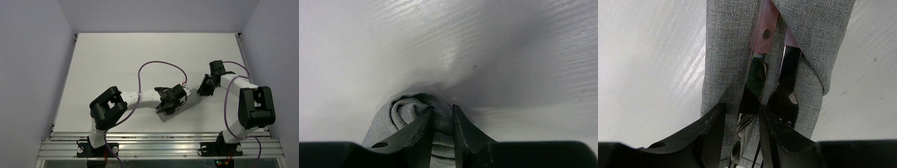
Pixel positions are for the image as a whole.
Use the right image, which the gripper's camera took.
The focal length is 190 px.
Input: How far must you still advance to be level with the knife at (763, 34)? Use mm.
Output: 21mm
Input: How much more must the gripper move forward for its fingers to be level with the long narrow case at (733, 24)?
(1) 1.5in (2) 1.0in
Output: 2
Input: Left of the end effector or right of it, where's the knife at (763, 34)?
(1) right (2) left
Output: 1
